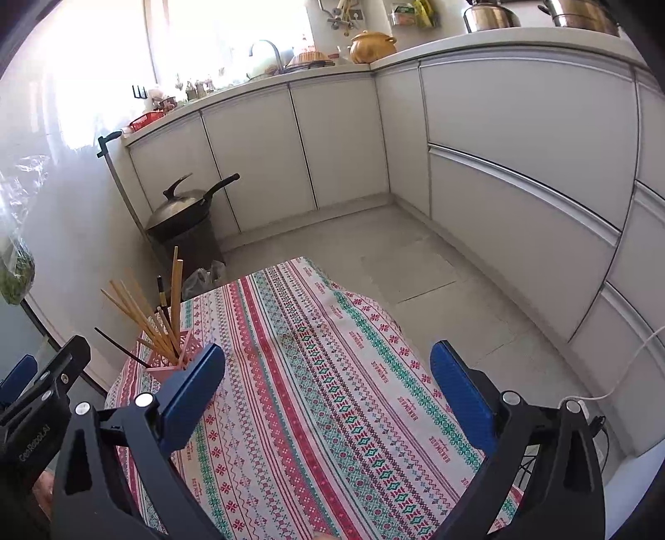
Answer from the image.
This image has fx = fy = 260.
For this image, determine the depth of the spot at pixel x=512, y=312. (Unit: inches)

25.6 in.

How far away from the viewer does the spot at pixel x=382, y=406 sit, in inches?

Its depth is about 11.8 in.

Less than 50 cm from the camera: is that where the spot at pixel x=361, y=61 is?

No

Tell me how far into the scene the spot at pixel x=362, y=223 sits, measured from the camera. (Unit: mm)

Estimated at 1267 mm.

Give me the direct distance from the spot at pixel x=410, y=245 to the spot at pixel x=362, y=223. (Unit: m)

I get 0.320 m.

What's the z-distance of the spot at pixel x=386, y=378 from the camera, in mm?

Around 333 mm.

